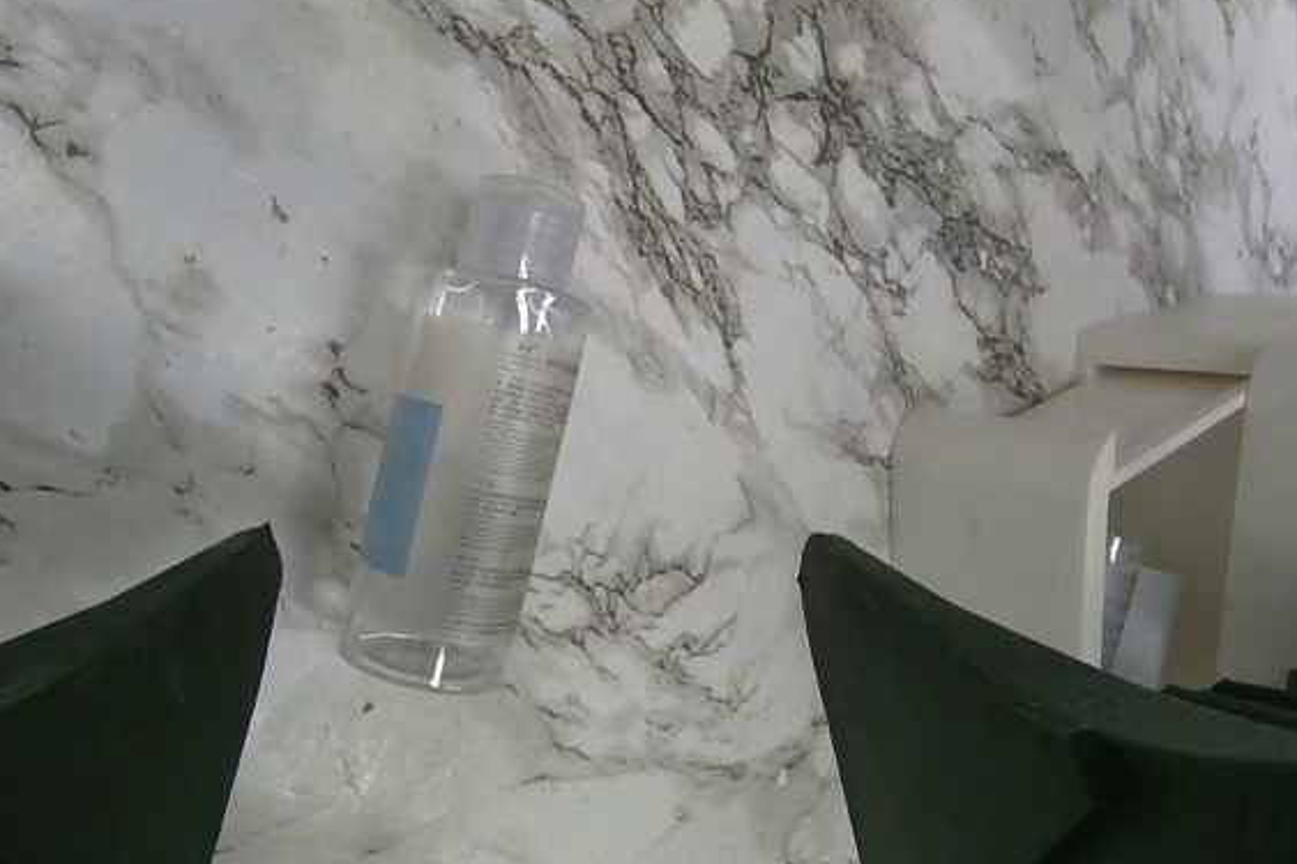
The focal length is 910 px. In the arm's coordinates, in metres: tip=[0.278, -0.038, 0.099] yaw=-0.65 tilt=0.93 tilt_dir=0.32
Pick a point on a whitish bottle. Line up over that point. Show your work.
Whitish bottle: at (475, 427)
Going straight down, the gripper lands at: (331, 471)
Gap right in the picture ≈ 0.018 m
Gap up in the picture ≈ 0.014 m
Picture right, in the arm's axes = (cos(yaw), sin(yaw)) = (cos(-0.65), sin(-0.65)) = (0.796, -0.605)
Picture up, in the arm's axes = (-sin(yaw), cos(yaw)) = (0.605, 0.796)
Move = gap right · picture right + gap up · picture up = 0.018 · (0.796, -0.605) + 0.014 · (0.605, 0.796) = (0.023, 0.000) m
Goal = tip + move = (0.278, -0.038) + (0.023, 0.000) = (0.301, -0.038) m
Distance to move = √(0.023² + 0.000²) = 0.023 m
Lined up already (within 0.02 m)? 0.023 ≥ 0.02, so no
